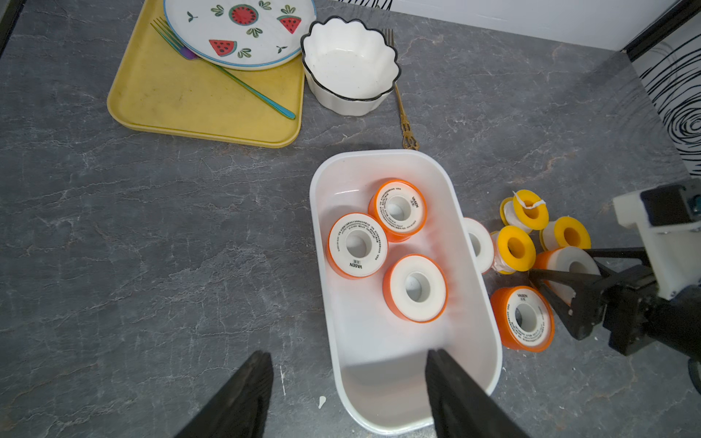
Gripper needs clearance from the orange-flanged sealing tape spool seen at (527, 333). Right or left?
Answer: left
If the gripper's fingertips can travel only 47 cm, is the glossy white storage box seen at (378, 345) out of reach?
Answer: no
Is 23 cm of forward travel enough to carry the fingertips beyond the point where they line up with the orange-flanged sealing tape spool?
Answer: yes
